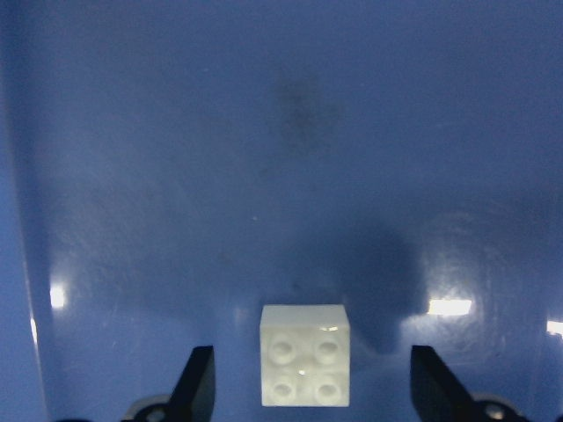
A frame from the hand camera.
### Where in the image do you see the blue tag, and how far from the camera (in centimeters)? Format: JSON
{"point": null, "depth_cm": null}

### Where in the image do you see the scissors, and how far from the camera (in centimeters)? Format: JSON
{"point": null, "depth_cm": null}

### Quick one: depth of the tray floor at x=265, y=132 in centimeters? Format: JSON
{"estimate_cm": 16}

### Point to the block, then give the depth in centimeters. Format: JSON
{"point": [305, 356], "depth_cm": 15}

